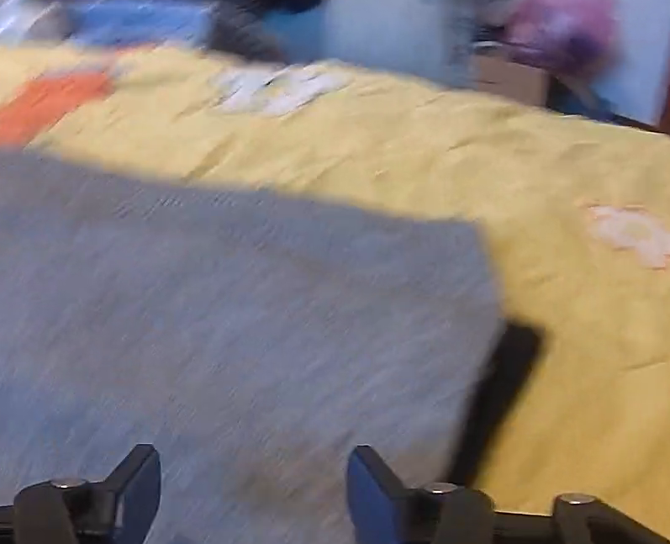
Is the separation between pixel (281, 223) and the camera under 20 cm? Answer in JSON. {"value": false}
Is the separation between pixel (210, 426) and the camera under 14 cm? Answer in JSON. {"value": false}
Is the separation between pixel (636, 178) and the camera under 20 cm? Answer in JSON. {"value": false}
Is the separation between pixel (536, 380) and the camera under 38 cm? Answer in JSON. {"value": true}
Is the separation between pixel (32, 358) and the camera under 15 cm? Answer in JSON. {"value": false}
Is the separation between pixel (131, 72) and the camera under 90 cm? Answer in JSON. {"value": true}
